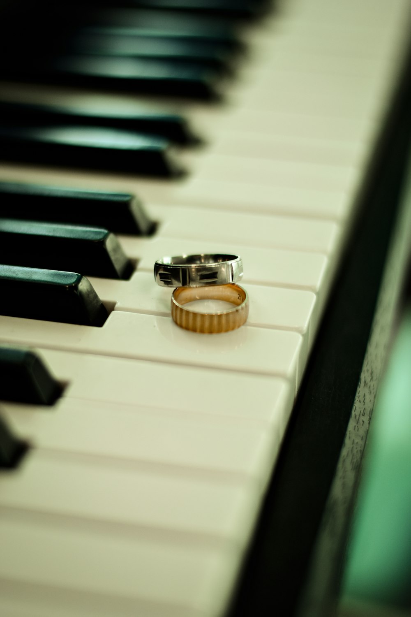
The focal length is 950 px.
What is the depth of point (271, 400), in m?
0.203
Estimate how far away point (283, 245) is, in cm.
25.6
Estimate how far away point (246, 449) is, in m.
0.192
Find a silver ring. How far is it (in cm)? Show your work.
Position in the image: (198, 270)
Edge pixels: (154, 272), (242, 267)
Apparent span = √((242 − 154)² + (272 − 267)²) = 88 px
Physical span ≈ 2.1 cm
Distance from the camera = focal length × physical span / apparent span = 950 × 2.1 / 88 = 22.7 cm
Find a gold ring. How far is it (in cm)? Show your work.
Position in the image: (210, 318)
Edge pixels: (171, 309), (248, 307)
Apparent span = √((248 − 171)² + (309 − 307)²) = 77 px
Physical span ≈ 1.8 cm
Distance from the camera = focal length × physical span / apparent span = 950 × 1.8 / 77 = 22.2 cm
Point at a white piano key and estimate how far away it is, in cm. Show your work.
Position in the image: (171, 388)
Edge pixels: (36, 350), (291, 403)
Apparent span = √((291 − 36)² + (403 − 350)²) = 260 px
Physical span ≈ 5.7 cm
Distance from the camera = focal length × physical span / apparent span = 950 × 5.7 / 260 = 20.8 cm
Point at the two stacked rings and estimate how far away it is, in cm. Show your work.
Position in the image: (204, 287)
Edge pixels: (158, 260), (246, 318)
Apparent span = √((246 − 158)² + (318 − 260)²) = 105 px
Physical span ≈ 2.5 cm
Distance from the camera = focal length × physical span / apparent span = 950 × 2.5 / 105 = 22.6 cm
